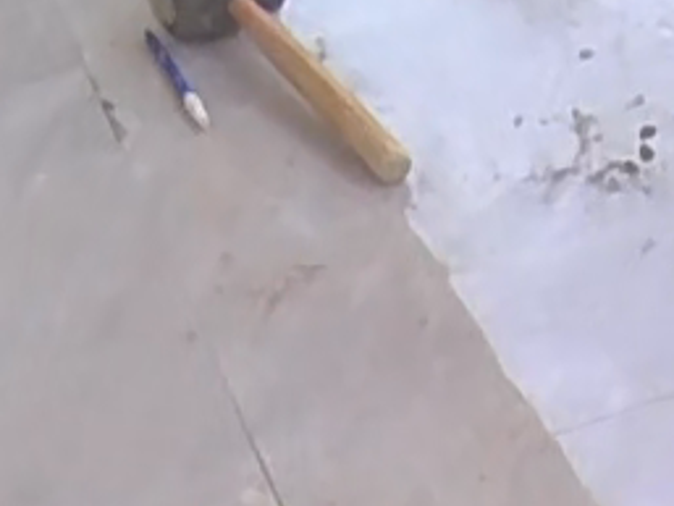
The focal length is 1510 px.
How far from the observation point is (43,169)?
1.102 metres

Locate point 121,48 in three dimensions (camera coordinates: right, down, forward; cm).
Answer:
(-16.9, -16.2, 122.8)

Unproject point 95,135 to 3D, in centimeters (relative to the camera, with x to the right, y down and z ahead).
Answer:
(-17.4, -8.6, 112.6)

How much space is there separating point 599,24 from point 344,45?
0.694 feet

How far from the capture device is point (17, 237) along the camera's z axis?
3.430 ft

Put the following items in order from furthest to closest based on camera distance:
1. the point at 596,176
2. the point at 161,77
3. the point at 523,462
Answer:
the point at 161,77 > the point at 596,176 > the point at 523,462

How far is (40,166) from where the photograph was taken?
1.105 metres

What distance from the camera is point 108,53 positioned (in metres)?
1.219

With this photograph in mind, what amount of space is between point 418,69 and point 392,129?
0.108 m

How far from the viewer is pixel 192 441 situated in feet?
2.889

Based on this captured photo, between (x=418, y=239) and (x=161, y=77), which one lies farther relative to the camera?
(x=161, y=77)

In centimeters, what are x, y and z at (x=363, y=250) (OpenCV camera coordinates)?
(1.8, -0.2, 100.7)

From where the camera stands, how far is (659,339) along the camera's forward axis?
0.925 meters

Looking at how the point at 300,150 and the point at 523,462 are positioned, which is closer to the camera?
the point at 523,462

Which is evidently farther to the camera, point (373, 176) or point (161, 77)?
point (161, 77)

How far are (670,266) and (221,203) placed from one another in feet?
1.024

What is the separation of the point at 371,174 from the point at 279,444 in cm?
26.1

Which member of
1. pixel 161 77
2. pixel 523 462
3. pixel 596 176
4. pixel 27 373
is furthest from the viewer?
pixel 161 77

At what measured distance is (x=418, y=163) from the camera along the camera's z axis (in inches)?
42.21

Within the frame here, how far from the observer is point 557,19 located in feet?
4.105

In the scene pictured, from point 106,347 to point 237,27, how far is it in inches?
13.09

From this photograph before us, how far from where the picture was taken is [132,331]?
3.156ft

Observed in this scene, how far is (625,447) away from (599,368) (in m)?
0.069
